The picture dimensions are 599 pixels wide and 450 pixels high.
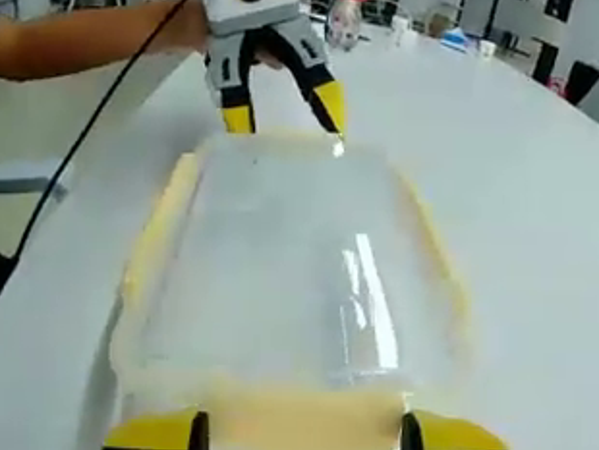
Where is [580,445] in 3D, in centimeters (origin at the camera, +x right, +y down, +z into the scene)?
(17.7, 13.6, 18.3)

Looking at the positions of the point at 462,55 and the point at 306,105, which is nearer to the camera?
the point at 306,105

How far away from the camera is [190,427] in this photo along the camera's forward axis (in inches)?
3.69

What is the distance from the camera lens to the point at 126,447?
8.1cm

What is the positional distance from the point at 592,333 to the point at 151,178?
1.360 ft

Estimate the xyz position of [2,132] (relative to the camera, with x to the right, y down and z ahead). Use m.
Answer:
(-1.775, -0.578, 1.934)

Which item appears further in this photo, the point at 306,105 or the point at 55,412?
the point at 306,105

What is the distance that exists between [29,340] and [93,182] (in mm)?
181

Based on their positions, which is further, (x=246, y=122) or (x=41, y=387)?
(x=246, y=122)

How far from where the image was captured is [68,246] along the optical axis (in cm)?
27.0

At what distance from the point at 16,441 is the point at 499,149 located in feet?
2.215

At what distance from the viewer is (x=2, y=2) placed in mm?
3081

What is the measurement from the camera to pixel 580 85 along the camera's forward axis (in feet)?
7.169

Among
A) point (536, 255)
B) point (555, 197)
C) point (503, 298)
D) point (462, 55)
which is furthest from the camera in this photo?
point (462, 55)

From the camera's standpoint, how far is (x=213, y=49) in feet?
1.047

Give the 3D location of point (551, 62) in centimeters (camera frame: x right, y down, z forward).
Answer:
(221.0, -146.1, 290.4)

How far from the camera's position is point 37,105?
90.29 inches

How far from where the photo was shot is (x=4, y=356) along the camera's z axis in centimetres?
18.4

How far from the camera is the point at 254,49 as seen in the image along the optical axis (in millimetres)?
343

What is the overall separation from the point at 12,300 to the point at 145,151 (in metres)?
0.224

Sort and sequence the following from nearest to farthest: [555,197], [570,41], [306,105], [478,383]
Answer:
[478,383] → [555,197] → [306,105] → [570,41]

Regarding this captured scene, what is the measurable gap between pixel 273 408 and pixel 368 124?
0.495 metres

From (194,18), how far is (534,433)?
438 millimetres
